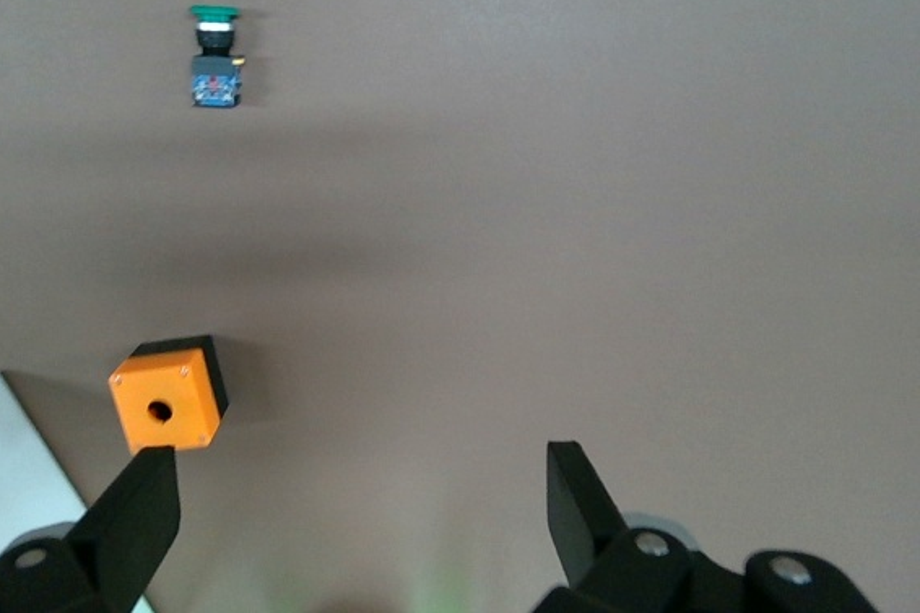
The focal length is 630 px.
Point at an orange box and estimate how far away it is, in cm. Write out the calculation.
Position in the image: (166, 389)
Opposite edges: (159, 341), (178, 448)
Apparent size = sqrt((178 - 159)**2 + (448 - 341)**2) = 109 px
Actual size ~ 9.8 cm
Distance = focal length * actual size / apparent size = 630 * 9.8 / 109 = 56.6 cm
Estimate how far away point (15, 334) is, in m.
0.59
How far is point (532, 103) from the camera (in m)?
0.53
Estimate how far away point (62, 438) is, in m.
0.62
